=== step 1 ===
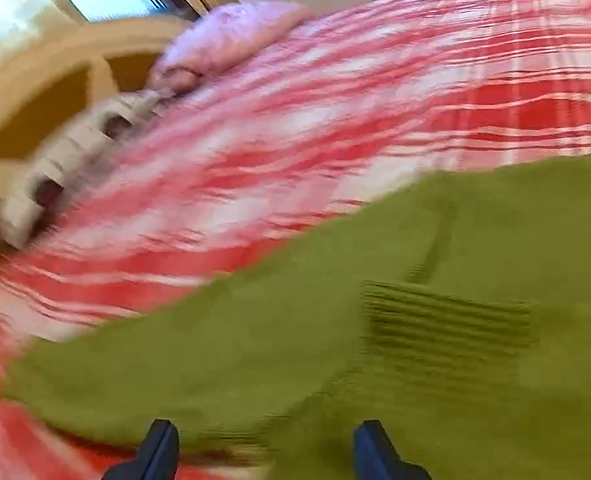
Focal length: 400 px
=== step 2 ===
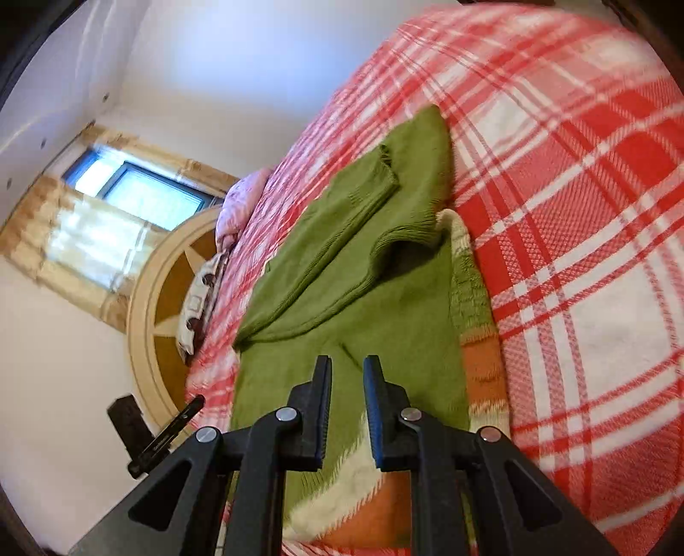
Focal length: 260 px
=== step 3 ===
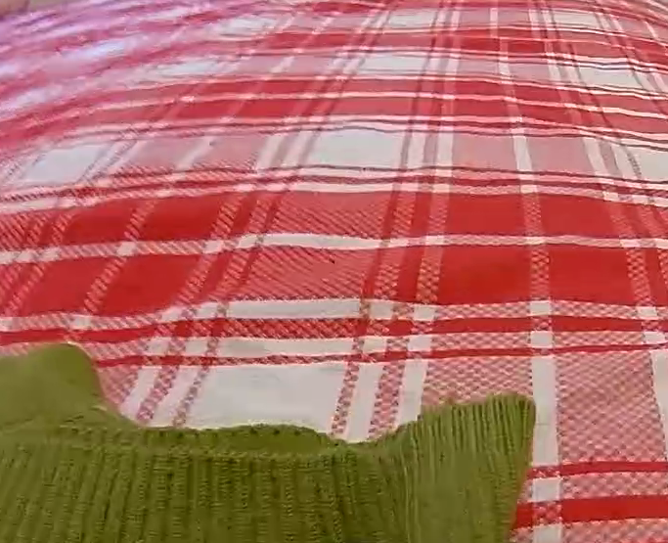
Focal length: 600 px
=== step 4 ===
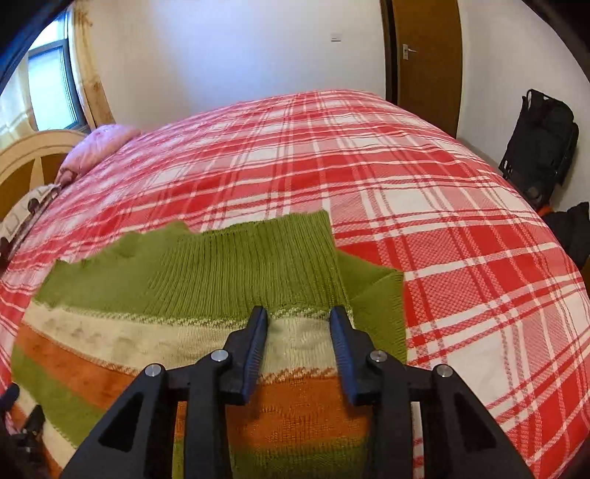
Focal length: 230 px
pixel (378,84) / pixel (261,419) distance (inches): 89.0
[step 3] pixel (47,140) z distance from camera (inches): 13.5
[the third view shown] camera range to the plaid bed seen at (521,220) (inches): 9.1
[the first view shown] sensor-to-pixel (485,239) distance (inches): 7.0
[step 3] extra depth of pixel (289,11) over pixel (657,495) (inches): 19.5
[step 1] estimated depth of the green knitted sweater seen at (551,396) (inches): 4.2
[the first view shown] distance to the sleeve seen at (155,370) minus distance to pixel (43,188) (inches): -22.9
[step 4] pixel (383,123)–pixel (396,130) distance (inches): 1.9
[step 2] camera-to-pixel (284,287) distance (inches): 13.4
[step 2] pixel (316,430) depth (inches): 2.9
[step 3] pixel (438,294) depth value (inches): 7.7
